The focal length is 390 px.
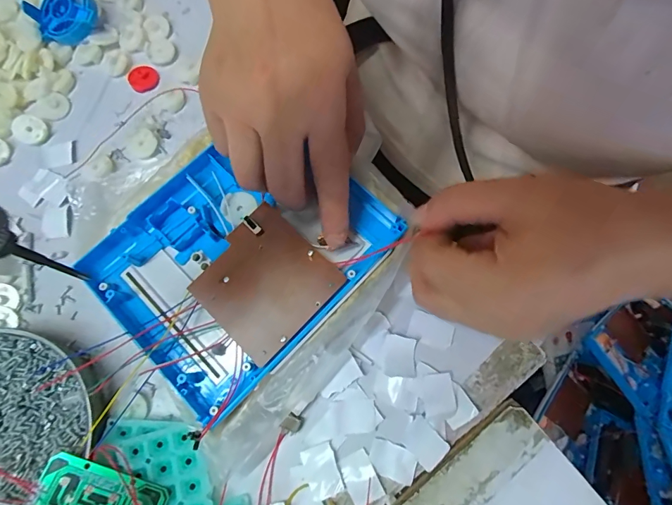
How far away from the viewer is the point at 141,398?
26.7cm

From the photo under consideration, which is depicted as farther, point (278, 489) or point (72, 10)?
point (72, 10)

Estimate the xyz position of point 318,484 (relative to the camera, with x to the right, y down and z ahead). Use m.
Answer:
(-0.011, 0.144, 0.249)

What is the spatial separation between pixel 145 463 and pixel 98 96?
0.283m

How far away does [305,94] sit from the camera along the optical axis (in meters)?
0.197

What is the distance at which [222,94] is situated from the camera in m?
0.206

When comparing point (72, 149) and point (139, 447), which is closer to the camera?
point (139, 447)

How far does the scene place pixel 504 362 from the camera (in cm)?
26.2

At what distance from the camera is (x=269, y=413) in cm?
23.3

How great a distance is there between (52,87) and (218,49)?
0.691 ft

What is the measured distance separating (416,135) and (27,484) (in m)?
0.350

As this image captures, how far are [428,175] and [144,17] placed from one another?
279 mm

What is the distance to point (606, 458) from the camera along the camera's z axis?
0.575 meters

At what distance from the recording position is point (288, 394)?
235 millimetres

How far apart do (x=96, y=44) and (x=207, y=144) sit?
0.568ft

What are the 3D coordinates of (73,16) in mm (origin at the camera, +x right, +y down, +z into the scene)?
(-217, -196, 327)

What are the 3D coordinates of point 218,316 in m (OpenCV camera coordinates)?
(-0.070, 0.038, 0.237)

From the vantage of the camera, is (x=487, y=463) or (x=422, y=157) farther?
(x=422, y=157)

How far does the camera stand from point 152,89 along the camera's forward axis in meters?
0.328

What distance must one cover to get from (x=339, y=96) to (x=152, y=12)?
0.815 ft

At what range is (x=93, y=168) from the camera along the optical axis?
30.6cm
